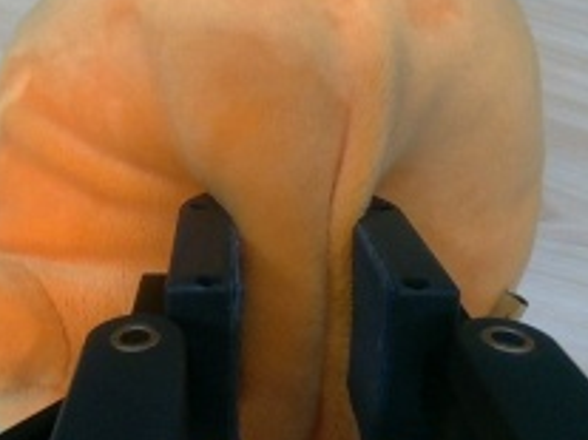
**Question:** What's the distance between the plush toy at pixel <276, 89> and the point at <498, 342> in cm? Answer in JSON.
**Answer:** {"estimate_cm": 4.8}

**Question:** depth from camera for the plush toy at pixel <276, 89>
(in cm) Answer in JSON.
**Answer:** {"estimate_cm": 9.6}

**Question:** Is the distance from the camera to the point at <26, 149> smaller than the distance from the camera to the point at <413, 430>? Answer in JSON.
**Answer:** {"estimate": false}

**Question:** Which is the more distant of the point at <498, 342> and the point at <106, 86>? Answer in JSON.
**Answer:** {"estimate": "point at <106, 86>"}

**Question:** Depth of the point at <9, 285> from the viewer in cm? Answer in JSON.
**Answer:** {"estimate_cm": 10.8}

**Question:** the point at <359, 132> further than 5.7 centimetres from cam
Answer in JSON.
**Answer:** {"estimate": true}

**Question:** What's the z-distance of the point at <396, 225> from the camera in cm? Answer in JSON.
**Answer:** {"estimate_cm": 9.7}

